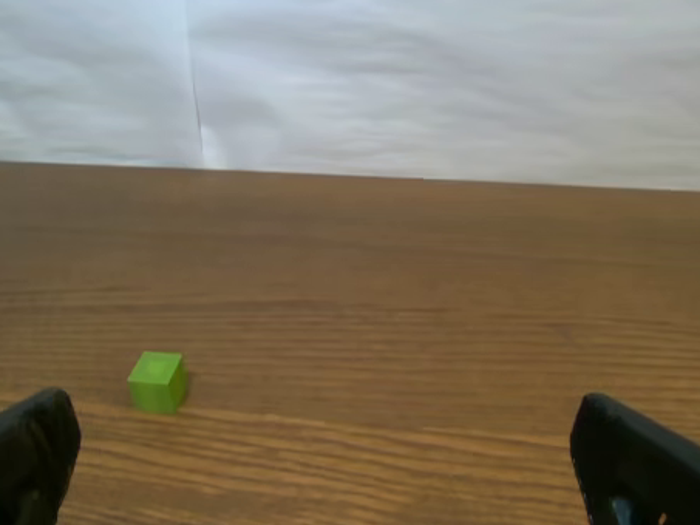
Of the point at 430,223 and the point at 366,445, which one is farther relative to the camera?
the point at 430,223

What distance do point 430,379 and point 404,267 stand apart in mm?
138

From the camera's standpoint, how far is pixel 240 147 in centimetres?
62.5

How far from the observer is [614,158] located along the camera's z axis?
1.983ft

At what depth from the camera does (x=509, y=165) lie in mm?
618

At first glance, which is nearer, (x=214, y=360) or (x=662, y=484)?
(x=662, y=484)

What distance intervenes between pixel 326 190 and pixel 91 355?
32.6 centimetres

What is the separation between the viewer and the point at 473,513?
0.266 m

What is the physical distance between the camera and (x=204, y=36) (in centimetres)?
55.8

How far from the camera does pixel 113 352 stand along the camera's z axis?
1.166 ft

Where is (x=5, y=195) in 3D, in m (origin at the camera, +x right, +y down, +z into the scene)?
(-0.401, -0.078, 0.563)

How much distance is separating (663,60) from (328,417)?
0.516m

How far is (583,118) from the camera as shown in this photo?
0.581m

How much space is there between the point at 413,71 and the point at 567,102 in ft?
0.576

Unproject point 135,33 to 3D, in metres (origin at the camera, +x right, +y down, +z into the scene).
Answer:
(-0.245, -0.262, 0.561)

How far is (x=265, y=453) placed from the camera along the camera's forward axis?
290 mm

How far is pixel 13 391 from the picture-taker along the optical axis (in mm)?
321

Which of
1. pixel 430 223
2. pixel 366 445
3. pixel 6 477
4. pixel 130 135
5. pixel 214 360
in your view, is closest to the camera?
pixel 6 477

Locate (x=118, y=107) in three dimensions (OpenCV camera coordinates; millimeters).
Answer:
(-287, -192, 608)

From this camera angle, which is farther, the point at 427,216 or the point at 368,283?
the point at 427,216

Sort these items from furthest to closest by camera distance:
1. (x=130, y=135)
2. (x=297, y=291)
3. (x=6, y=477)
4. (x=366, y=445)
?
(x=130, y=135) → (x=297, y=291) → (x=366, y=445) → (x=6, y=477)

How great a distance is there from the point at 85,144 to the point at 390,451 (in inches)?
22.31

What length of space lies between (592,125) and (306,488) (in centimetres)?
51.5
